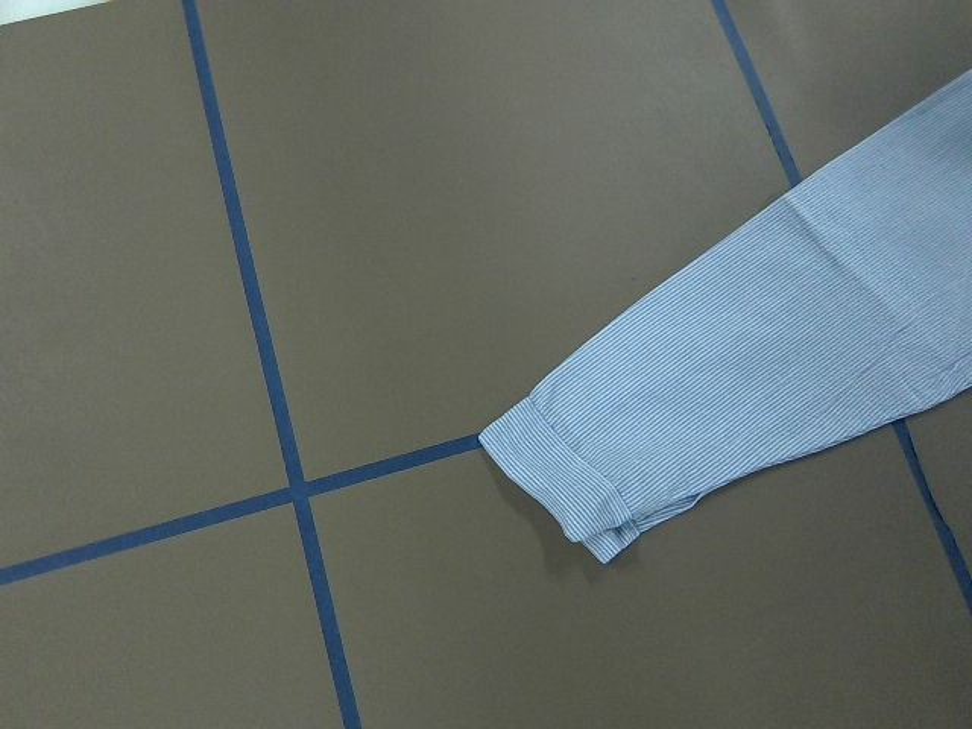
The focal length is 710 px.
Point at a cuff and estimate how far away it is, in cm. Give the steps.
Location: (521, 441)
Edge pixels: (501, 418), (623, 546)
Span in pixels = sqrt((623 - 501)^2 + (546 - 418)^2) = 177 px
Physical span ≈ 11.3 cm
Distance = focal length * physical span / span in pixels = 710 * 11.3 / 177 = 45.3 cm
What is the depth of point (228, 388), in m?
0.468
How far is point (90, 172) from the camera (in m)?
0.500
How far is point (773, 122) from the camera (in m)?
0.534
